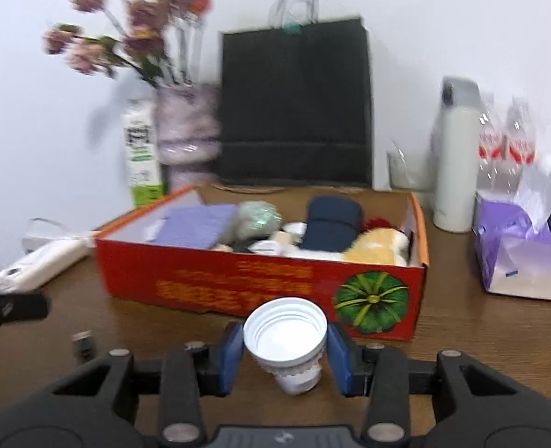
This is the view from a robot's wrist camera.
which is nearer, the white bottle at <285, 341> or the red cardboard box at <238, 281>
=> The white bottle, I think.
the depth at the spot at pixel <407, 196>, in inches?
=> The depth is 17.1in.
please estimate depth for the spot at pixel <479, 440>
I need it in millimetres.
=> 46mm from the camera.
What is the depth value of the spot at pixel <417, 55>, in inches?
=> 20.8in, roughly.
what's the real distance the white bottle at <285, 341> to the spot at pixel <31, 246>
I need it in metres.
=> roughly 1.346m
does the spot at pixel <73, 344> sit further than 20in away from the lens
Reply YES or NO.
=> NO.
